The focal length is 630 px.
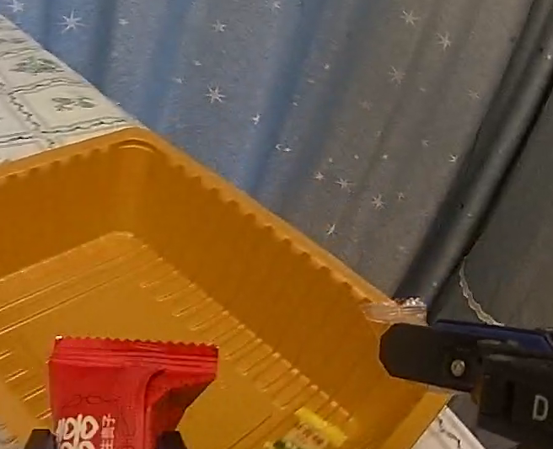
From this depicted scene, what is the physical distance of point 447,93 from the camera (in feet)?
3.820

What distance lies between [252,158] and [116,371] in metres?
0.899

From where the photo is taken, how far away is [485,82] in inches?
44.63

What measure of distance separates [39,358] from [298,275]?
0.504 ft

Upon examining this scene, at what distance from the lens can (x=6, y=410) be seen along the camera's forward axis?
0.705 ft

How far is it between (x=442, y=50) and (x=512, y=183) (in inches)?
11.40

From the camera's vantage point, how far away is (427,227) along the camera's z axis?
1.300 m

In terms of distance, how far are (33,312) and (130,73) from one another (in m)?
0.634

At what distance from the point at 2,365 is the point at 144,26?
675 millimetres

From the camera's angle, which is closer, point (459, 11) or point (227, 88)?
point (227, 88)

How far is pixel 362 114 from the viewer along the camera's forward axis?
3.944ft

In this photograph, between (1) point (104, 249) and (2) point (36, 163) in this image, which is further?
(1) point (104, 249)

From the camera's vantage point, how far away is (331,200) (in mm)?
1306

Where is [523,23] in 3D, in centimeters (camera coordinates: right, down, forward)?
(47.6, -37.3, 107.5)

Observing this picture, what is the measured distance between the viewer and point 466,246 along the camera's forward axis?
51.33 inches

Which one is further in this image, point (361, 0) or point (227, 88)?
point (361, 0)

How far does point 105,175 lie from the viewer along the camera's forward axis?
0.399 meters

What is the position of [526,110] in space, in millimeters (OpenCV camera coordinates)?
(491, -222, 1139)

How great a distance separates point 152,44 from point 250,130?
0.206 meters

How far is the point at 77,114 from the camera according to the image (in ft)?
1.742

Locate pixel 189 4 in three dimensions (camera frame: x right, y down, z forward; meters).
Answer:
(-0.113, -0.320, 0.873)

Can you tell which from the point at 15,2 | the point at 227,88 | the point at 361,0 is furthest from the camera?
the point at 361,0

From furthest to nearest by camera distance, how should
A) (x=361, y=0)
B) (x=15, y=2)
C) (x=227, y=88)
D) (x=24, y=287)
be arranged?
(x=361, y=0) > (x=227, y=88) > (x=15, y=2) > (x=24, y=287)
